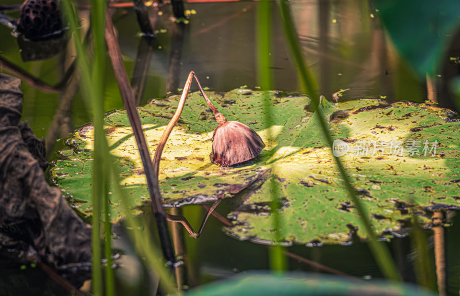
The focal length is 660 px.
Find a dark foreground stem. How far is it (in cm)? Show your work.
Position in the image: (140, 139)
Edge pixels: (105, 15), (172, 265)
Span in the image = √((172 - 105)² + (265 - 15)²) = 259 px
Real span ≈ 33.0 cm
Distance = focal length × real span / span in the image = 660 × 33.0 / 259 = 84.1 cm
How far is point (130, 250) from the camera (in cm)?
97.0
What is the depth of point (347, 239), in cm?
96.0
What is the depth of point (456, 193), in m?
1.023
